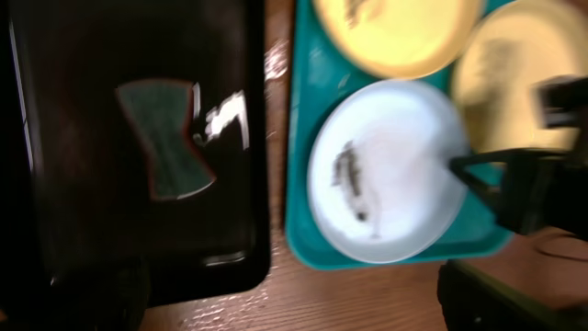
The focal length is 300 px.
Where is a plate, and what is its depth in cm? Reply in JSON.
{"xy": [387, 193], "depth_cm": 32.3}
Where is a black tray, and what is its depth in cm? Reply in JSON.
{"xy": [95, 45], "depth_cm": 22.6}
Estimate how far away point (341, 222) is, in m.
0.311
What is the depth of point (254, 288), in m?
0.285
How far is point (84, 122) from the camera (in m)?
0.230
